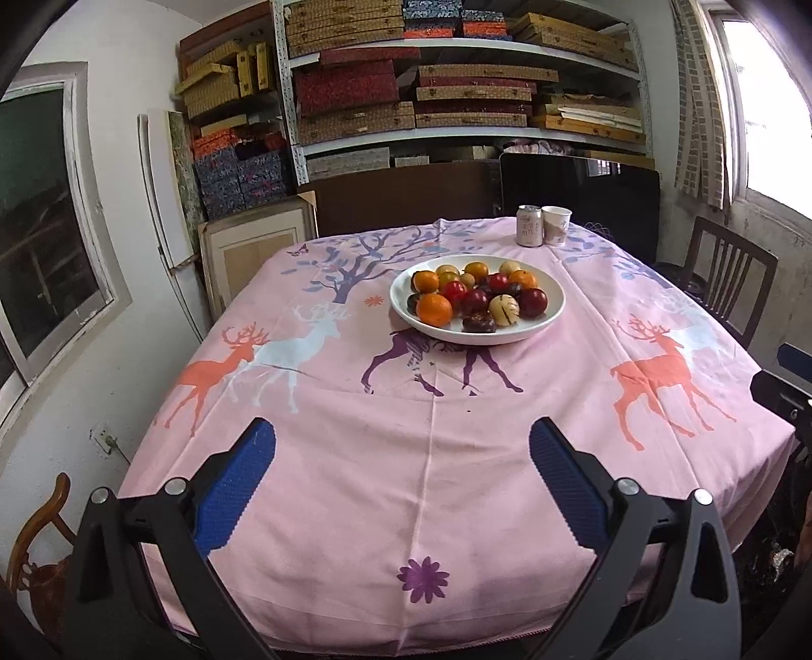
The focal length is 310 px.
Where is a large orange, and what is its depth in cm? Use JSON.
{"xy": [435, 310], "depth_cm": 38.8}
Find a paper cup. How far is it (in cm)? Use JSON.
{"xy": [556, 216], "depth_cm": 60.7}
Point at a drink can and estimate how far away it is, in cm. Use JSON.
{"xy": [528, 216], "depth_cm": 62.3}
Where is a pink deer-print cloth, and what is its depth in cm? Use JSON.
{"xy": [401, 523], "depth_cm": 19.8}
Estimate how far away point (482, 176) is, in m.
1.276
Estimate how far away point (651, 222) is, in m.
1.206
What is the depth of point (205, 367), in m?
0.386
